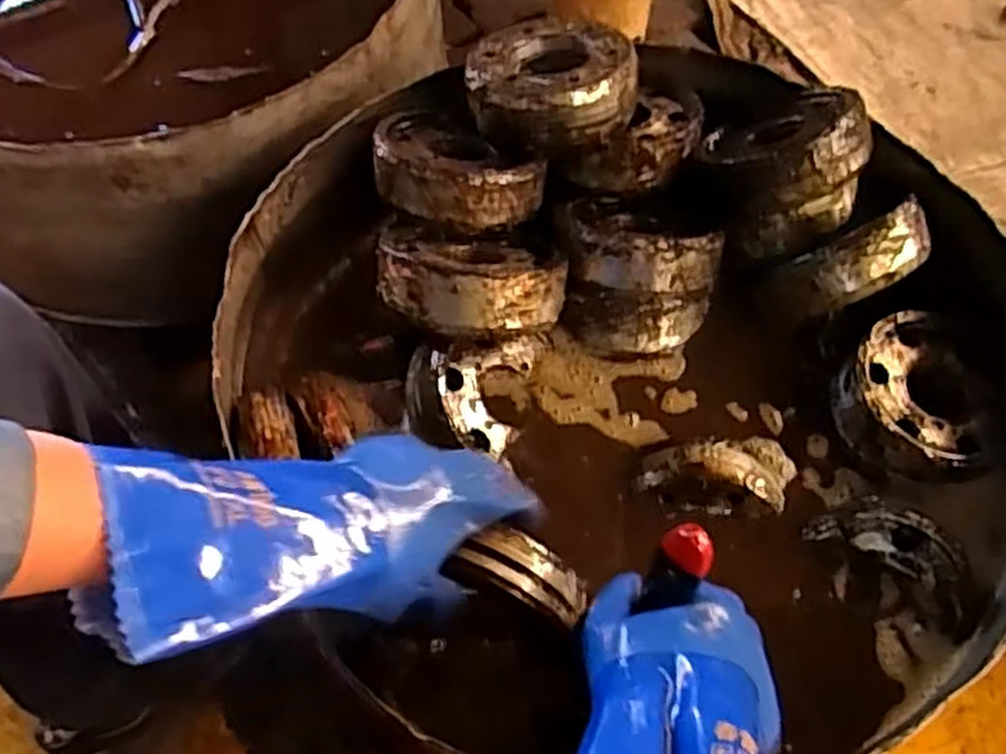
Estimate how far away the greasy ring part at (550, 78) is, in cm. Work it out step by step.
Opposite edges: (464, 86), (638, 86)
True size ≈ 12.5 cm
Apparent size = 638 − 464 = 174 px
Focal length ≈ 840 px
Distance from the camera = focal length × true size ÷ apparent size = 840 × 12.5 ÷ 174 = 60.3 cm
